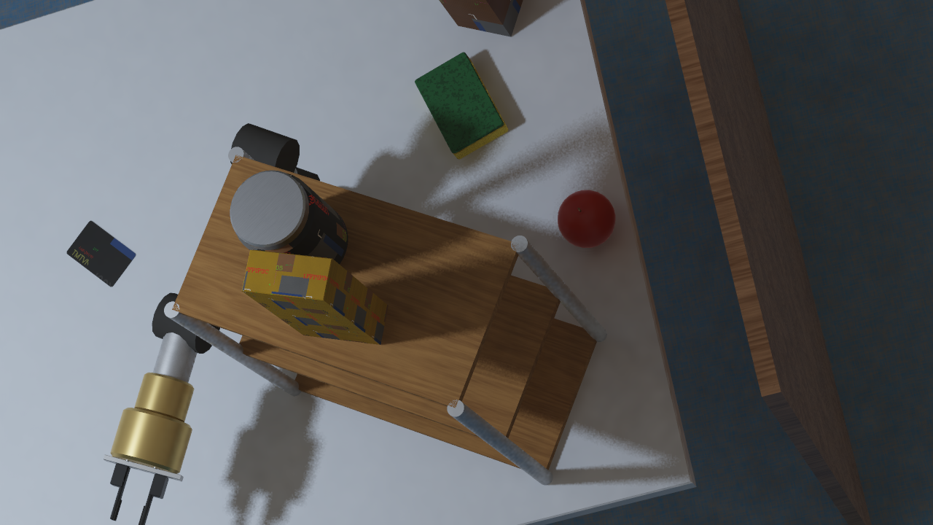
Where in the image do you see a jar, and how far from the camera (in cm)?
(286, 217), 224.2 cm

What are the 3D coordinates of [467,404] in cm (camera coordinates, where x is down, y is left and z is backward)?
(15.9, -0.1, -247.7)

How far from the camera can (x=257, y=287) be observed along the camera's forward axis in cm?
217.5

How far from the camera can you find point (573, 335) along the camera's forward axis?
2666mm

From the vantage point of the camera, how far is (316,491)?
2712 mm

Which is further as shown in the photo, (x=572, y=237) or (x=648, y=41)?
(x=648, y=41)

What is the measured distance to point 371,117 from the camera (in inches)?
111.47

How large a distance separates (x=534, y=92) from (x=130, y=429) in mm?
660

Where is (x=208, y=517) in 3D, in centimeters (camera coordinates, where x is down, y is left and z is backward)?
(31.5, 32.0, -274.2)

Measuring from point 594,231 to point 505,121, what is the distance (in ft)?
0.71

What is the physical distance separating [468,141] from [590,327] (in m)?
0.31

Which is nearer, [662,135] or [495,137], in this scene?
[495,137]

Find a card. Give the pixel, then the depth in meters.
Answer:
[100,254], 2.883 meters

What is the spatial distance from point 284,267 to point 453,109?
65.0 cm

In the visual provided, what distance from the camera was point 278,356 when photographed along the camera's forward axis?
255.6cm

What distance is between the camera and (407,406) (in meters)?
2.50

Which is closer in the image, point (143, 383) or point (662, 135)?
point (143, 383)

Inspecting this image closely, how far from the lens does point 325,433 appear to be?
2.73m

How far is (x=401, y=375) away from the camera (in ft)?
7.56
